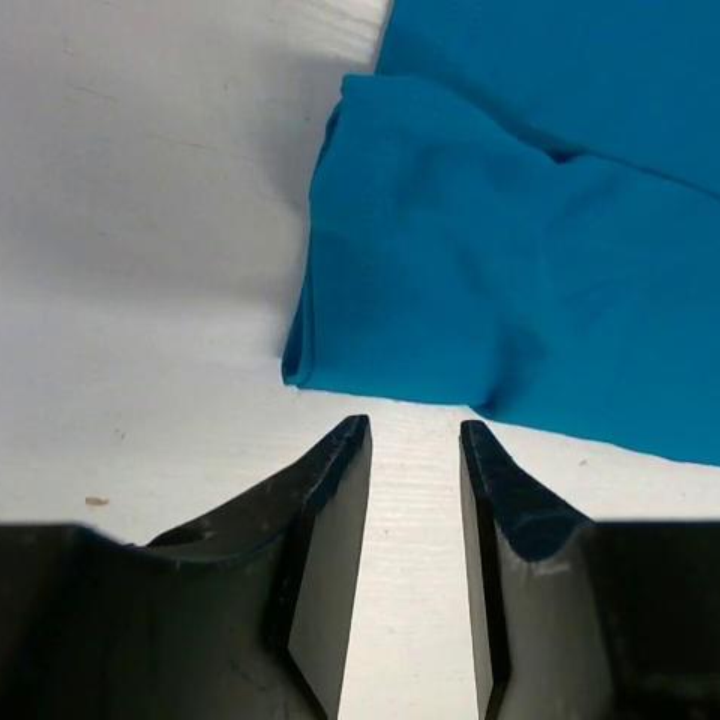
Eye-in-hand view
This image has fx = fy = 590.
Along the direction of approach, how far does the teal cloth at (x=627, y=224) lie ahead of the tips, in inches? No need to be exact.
3
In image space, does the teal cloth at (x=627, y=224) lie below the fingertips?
no
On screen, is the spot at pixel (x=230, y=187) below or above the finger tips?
above
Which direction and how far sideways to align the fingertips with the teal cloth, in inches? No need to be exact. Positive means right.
3
